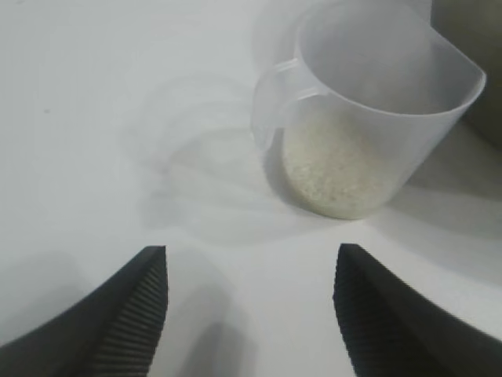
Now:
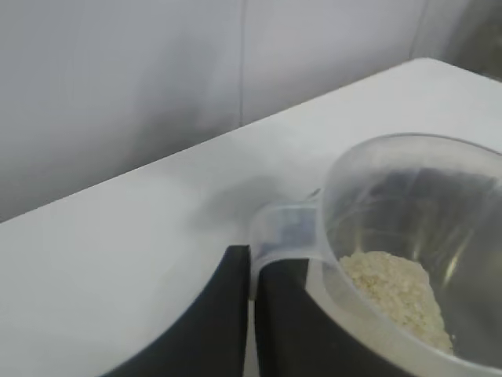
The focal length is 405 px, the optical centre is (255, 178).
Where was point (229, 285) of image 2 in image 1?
on the gripper
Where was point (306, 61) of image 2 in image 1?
out of view
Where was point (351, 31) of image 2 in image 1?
out of view
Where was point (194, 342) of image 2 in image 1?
on the gripper
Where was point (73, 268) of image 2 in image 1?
out of view
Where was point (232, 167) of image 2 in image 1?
out of view
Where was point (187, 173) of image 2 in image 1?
out of view
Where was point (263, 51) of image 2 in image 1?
out of view
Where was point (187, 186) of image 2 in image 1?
out of view
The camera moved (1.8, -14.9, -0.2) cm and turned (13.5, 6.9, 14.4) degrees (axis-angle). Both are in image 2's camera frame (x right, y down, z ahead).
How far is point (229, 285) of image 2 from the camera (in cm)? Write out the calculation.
In image 1: it moves with the camera, so can't triangulate
Depth ≈ 9.3 cm
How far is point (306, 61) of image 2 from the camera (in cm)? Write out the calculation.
In image 1: out of view, so can't triangulate
Depth ≈ 61.1 cm
